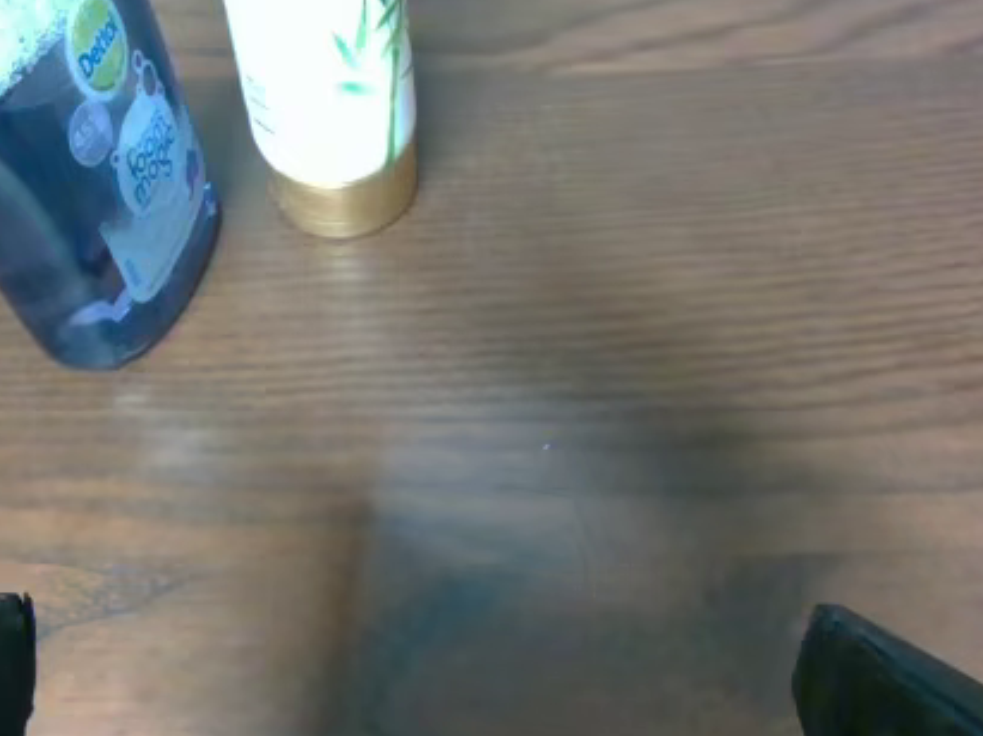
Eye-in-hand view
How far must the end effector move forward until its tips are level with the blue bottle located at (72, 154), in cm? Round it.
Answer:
Around 11 cm.
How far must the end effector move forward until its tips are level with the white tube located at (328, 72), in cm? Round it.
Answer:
Around 14 cm.
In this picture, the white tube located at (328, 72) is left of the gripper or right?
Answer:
Left.
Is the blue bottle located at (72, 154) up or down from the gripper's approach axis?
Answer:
Up.
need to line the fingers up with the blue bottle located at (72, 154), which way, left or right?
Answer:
Left.
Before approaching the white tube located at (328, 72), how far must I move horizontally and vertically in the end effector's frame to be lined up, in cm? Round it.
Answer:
2 cm left, then 6 cm up.
